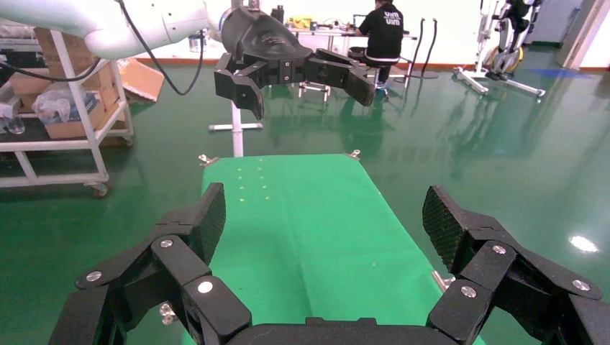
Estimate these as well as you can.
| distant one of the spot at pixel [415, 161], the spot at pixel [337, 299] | The spot at pixel [415, 161]. |
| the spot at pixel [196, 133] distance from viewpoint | 2.59 m. |
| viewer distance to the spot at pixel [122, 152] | 2.33 m. |
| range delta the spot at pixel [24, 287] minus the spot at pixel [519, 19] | -2.32 m. |
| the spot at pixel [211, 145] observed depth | 2.42 m. |
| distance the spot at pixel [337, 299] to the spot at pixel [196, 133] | 2.20 m. |
